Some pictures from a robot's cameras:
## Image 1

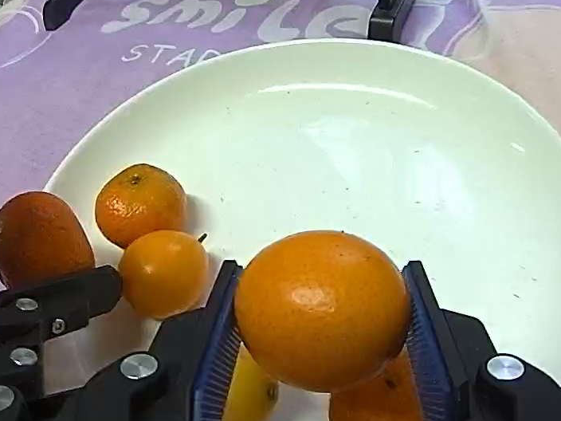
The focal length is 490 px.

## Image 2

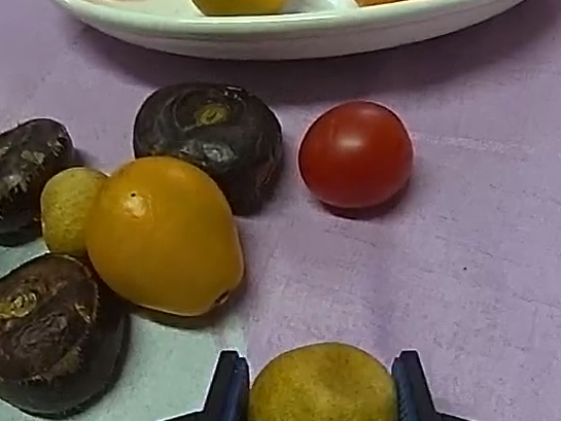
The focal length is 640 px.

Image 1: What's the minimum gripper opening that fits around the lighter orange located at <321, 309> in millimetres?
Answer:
36 millimetres
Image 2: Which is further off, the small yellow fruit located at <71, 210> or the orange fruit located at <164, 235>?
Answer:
the small yellow fruit
